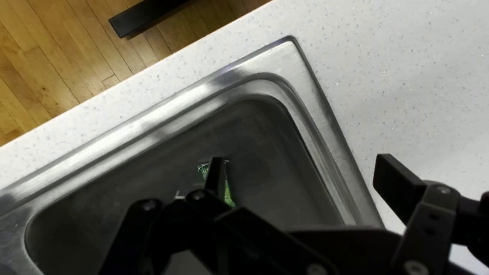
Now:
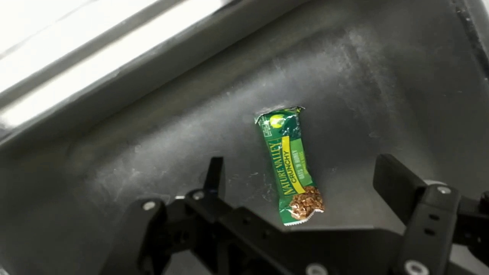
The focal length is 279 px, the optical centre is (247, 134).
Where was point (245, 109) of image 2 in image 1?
[191, 160]
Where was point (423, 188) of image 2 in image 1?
on the gripper
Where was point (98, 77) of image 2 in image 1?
[107, 169]
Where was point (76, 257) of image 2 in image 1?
[83, 263]
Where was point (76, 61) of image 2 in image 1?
[96, 163]
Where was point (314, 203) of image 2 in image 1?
hidden
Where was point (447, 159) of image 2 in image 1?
[311, 190]
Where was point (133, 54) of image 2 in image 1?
[126, 157]
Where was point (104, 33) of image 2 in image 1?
[112, 150]
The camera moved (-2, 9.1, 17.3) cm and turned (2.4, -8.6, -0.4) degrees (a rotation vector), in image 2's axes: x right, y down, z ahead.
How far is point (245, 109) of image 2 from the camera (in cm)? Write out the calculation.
In image 1: (191, 160)
Lens distortion: small
Without the rotation = (191, 160) rotated by (-2.4, 8.6, 0.4) degrees = (233, 171)
Disparity in y = 171 - 109 = 62 px
Pixels from centre = 171 - 134 = 37 px
Depth = (focal length * move down - pixels from centre * move ahead) / disparity = (279 * 9.1 - 37 * 17.3) / 62 = (2538.9 - 640.1) / 62 = 1898.8 / 62 = 30.6 cm
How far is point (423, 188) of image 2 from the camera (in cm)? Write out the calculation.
In image 1: it moves with the camera, so can't triangulate
Depth ≈ 11.9 cm
